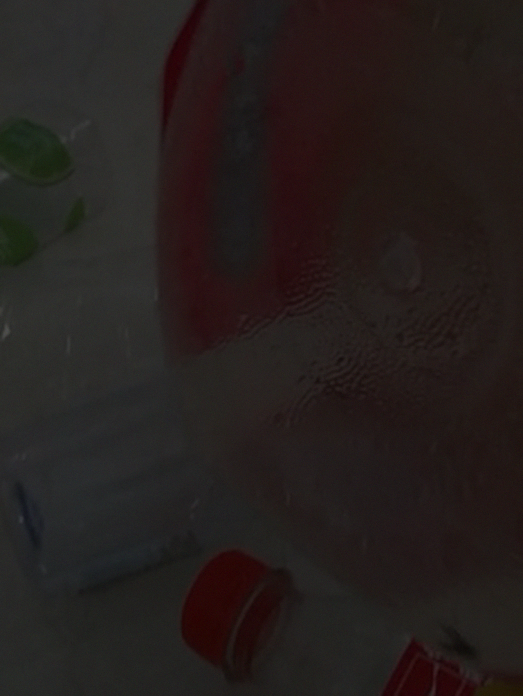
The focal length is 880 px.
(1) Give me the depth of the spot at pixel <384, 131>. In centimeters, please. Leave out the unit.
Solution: 7.5
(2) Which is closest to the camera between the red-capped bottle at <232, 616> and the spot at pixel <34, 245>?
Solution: red-capped bottle at <232, 616>
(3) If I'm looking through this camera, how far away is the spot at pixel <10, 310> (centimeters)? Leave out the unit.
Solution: 41.2
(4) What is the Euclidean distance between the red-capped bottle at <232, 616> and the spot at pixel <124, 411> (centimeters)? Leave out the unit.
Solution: 8.2
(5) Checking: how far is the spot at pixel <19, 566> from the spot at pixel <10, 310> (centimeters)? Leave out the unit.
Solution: 14.4
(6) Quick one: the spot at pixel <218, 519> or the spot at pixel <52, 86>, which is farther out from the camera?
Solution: spot at pixel <52, 86>
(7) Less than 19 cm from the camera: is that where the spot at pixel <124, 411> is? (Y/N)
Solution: N
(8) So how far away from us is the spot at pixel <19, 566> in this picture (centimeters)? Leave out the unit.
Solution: 30.8
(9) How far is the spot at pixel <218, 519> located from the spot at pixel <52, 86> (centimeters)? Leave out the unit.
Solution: 40.3
